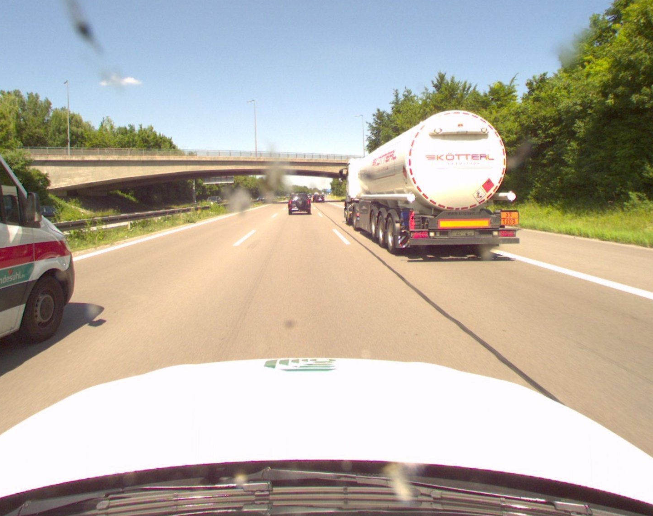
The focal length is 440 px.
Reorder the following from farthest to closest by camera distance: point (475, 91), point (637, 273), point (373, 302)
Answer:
point (475, 91), point (637, 273), point (373, 302)

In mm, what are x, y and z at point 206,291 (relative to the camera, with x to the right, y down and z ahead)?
(-1950, 517, 7093)

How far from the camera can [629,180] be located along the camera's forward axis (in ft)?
63.8

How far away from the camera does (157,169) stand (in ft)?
206

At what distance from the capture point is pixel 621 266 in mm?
9555

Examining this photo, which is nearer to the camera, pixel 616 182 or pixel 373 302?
pixel 373 302

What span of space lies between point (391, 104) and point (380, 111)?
7.04 metres

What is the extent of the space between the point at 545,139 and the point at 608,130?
656 centimetres

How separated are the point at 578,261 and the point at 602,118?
14694 millimetres

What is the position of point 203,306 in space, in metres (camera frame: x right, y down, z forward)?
(-1.74, 0.66, 6.21)

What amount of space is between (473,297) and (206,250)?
800 cm

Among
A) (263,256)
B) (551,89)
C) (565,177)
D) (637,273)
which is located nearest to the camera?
(637,273)

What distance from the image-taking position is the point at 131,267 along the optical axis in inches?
383

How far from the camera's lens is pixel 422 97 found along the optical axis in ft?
154

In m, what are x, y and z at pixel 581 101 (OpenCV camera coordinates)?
(12.05, -7.39, 21.03)

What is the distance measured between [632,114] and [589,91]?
308 centimetres

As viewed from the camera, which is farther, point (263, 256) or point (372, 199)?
point (372, 199)

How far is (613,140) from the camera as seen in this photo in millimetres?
19988

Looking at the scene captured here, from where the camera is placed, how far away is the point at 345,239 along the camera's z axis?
1534 centimetres

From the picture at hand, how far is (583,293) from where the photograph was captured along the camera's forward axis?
707 centimetres

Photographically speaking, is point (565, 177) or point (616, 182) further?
point (565, 177)

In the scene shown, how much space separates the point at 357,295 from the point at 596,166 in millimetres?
19024

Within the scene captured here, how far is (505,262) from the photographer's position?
1008 cm
